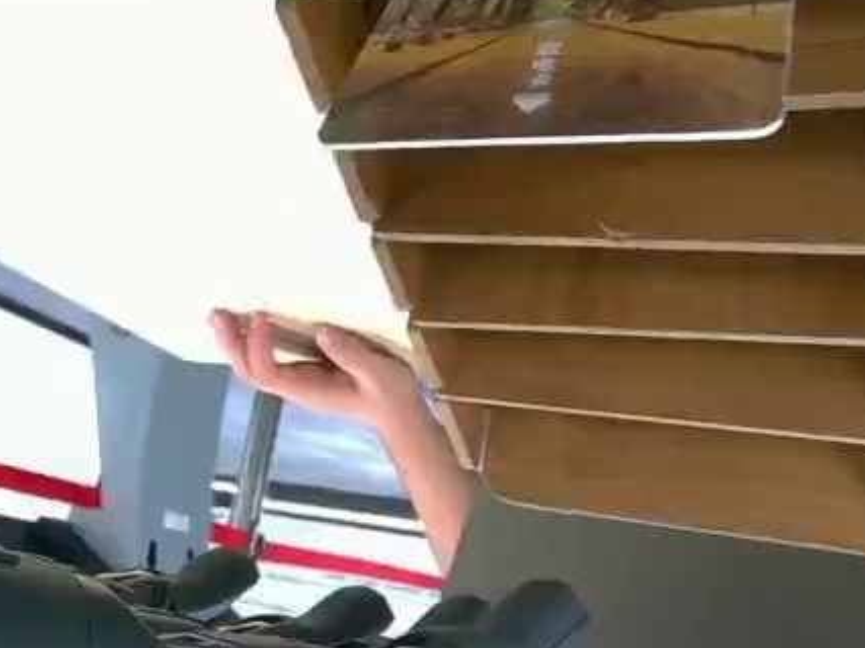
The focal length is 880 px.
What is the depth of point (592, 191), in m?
0.158
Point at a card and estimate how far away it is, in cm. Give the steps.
Location: (576, 45)
Edges: (360, 49), (789, 39)
Apparent span = √((789 - 360)² + (49 - 39)²) = 429 px
Physical span ≈ 5.4 cm
Distance = focal length × physical span / apparent span = 880 × 5.4 / 429 = 11.1 cm
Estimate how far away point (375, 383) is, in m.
0.614
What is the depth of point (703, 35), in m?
0.102
